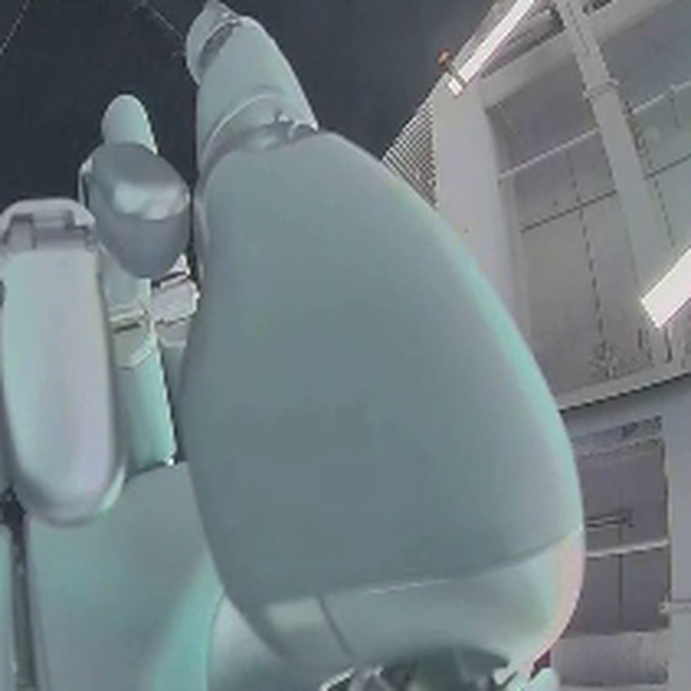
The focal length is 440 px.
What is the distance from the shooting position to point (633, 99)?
238.3 centimetres

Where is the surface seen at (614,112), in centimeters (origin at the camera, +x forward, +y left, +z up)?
(210.7, -153.9, 90.8)

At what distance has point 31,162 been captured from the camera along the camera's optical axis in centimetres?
58.7

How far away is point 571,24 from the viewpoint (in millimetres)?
2364

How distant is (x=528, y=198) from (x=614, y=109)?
0.885m

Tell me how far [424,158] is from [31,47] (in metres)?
1.664

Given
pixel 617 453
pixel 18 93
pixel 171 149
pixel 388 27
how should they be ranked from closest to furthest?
pixel 18 93 → pixel 171 149 → pixel 388 27 → pixel 617 453

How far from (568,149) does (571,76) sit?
1.357 feet

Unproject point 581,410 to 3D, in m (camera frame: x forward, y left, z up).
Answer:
(1.959, -1.083, -0.287)

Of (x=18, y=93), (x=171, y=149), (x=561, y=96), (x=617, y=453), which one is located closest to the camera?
(x=18, y=93)

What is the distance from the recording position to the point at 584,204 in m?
2.715

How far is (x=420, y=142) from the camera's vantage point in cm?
189.6

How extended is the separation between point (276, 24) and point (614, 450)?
222.4cm

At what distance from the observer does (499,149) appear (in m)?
2.965

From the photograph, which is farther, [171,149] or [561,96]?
[561,96]

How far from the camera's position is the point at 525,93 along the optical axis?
2.885 m

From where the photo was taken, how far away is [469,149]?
8.468 feet

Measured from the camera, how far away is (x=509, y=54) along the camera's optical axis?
280.3cm

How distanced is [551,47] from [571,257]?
117.1 centimetres

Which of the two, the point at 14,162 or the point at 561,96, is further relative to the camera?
the point at 561,96

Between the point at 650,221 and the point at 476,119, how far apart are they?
4.243 feet

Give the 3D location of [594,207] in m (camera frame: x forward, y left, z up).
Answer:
(2.676, -1.669, 0.621)

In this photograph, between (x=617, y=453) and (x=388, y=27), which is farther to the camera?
(x=617, y=453)
